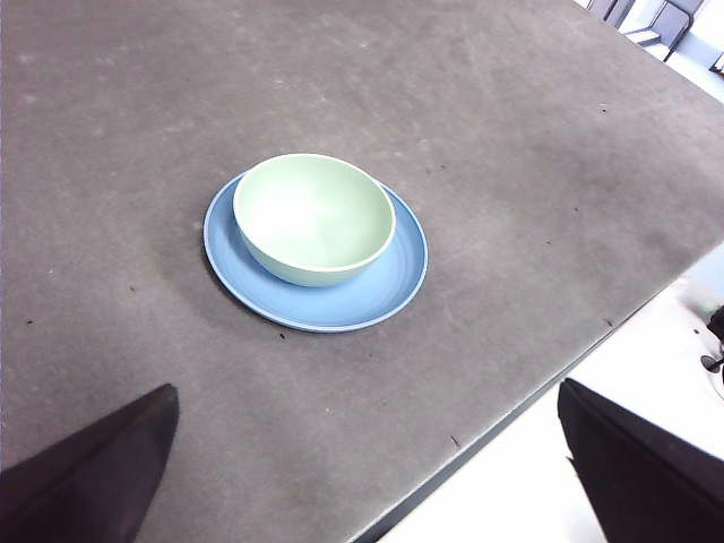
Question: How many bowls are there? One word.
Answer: One

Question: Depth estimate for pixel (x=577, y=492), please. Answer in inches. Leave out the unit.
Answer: 15.6

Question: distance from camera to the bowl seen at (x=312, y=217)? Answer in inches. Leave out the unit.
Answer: 19.6

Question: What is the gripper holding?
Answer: Nothing

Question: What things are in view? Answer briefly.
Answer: Pale green bowl, blue plate, dark tabletop, gripper fingers

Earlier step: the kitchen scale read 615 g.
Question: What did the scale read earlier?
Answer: The scale read 615 g.

